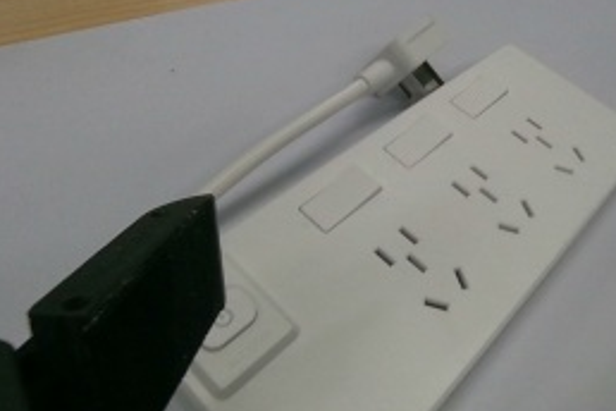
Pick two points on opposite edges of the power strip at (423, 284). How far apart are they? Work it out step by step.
Real size ≈ 8.2 cm
Opposite edges: (301, 184), (490, 339)
Apparent size = √((490 - 301)² + (339 - 184)²) = 244 px
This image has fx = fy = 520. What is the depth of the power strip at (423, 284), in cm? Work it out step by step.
Depth = focal length × real size / apparent size = 520 × 8.2 / 244 = 17.5 cm
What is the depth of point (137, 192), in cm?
20.1
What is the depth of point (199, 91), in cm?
24.0
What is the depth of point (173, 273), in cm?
7.9
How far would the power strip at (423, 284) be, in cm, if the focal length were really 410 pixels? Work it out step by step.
Depth = focal length × real size / apparent size = 410 × 8.2 / 244 = 13.8 cm
